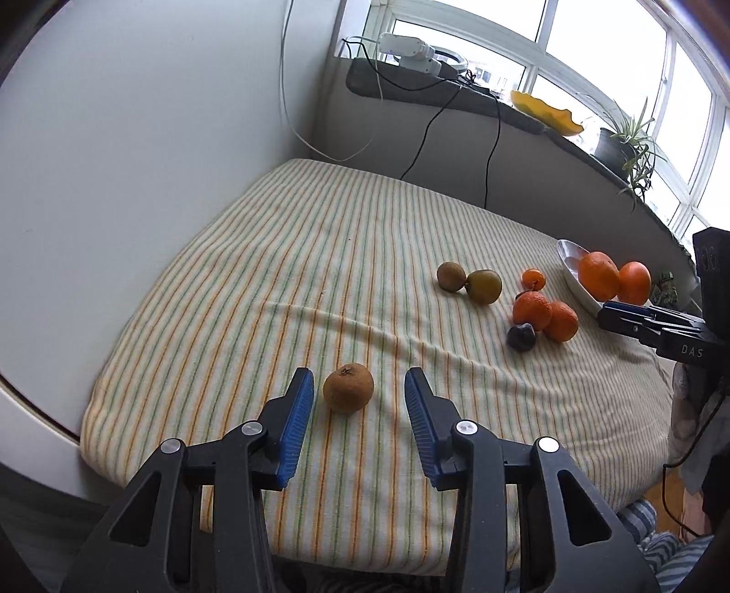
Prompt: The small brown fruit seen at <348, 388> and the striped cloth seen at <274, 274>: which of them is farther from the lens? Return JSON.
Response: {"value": "striped cloth"}

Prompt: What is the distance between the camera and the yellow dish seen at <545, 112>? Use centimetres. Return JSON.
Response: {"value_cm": 40.2}

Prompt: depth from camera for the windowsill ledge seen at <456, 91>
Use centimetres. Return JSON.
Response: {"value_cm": 40.3}

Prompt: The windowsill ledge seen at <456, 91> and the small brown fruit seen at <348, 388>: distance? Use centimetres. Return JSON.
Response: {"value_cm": 55.7}

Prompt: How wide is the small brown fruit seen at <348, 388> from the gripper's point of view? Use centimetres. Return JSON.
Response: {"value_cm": 2.8}

